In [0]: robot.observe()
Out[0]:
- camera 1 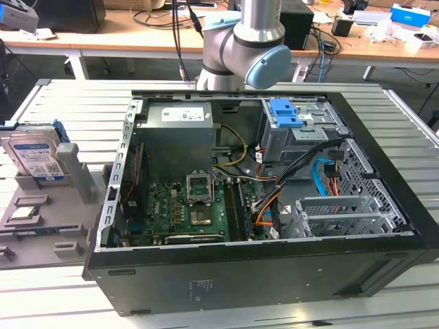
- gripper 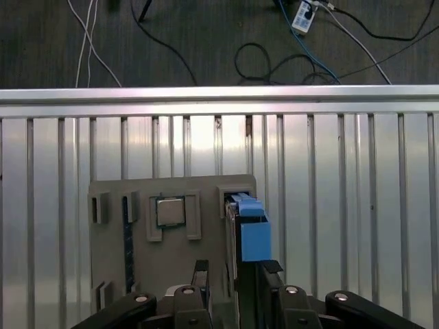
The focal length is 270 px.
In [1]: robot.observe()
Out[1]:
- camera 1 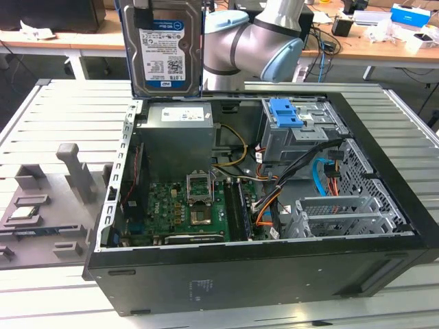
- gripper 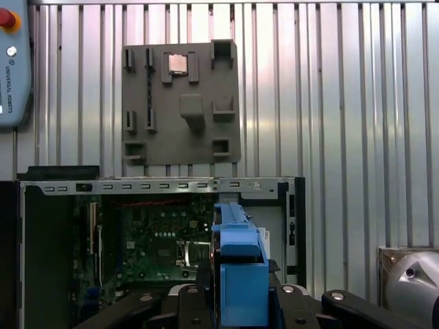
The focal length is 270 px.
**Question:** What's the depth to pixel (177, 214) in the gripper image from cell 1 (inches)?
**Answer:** 18.5 inches

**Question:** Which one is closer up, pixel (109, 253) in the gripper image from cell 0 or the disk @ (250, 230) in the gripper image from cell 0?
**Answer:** The disk @ (250, 230) in the gripper image from cell 0

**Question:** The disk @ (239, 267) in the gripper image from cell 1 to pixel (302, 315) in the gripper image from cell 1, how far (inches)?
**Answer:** 1.3 inches

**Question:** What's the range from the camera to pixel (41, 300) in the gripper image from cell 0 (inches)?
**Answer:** 13.4 inches

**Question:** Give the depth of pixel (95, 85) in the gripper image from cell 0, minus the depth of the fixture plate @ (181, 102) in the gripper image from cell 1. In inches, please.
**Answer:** 33.3 inches

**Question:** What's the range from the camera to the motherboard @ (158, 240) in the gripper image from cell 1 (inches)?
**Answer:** 18.4 inches

